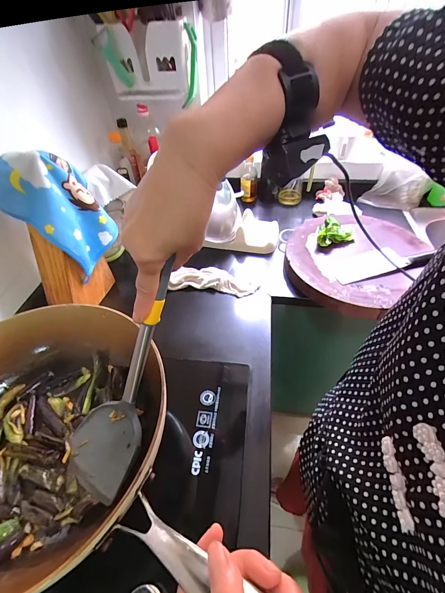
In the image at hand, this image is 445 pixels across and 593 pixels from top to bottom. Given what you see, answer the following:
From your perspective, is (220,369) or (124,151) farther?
(124,151)

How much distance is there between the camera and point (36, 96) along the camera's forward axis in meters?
0.677

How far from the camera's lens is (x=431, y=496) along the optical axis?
0.569 ft

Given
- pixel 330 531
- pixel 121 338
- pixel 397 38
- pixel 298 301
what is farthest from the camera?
pixel 298 301

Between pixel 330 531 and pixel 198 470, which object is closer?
pixel 330 531

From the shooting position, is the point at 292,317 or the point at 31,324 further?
the point at 292,317

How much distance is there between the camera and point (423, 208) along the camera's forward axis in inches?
34.25

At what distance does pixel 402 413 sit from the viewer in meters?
0.201

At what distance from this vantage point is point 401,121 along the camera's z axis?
8.83 inches

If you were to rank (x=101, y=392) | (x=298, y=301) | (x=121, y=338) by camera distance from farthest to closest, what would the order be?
(x=298, y=301), (x=121, y=338), (x=101, y=392)

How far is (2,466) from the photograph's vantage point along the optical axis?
1.149 ft

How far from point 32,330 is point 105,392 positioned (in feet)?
0.458

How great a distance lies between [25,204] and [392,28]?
0.566 m

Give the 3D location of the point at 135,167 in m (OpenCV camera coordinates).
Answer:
(-0.291, -0.430, 0.939)

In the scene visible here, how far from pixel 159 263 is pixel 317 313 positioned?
1.932 ft

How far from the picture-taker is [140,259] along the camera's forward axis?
24.1 centimetres

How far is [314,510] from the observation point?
323 millimetres

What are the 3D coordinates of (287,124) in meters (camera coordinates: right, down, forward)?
(0.057, -0.151, 0.246)

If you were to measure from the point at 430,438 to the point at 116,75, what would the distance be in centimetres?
97.3

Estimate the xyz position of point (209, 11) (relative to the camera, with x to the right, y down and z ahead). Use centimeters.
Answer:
(-3.5, -78.8, 77.7)

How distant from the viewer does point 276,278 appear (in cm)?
83.9

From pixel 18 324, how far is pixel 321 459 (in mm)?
441

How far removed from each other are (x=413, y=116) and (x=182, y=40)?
0.735 meters
